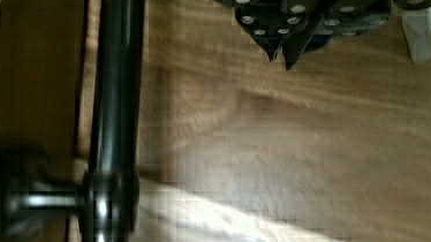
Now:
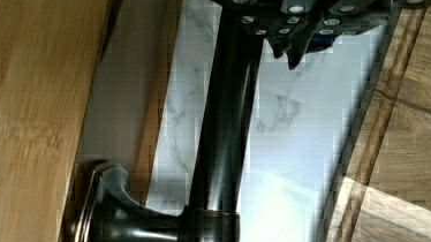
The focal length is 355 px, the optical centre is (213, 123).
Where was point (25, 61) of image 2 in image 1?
out of view
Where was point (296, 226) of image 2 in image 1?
out of view
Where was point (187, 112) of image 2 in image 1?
out of view
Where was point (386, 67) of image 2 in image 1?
hidden
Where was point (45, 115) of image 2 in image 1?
out of view
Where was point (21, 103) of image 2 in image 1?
out of view
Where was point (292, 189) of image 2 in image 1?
out of view
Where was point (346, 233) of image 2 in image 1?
out of view
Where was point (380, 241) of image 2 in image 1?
out of view
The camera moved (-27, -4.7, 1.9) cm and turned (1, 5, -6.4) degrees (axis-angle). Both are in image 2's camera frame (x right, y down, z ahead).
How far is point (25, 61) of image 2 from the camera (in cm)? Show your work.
Match in image 1: out of view, so can't triangulate
Estimated depth: about 11.1 cm
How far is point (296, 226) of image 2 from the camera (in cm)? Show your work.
Match in image 1: out of view, so can't triangulate
Estimated depth: about 22.7 cm
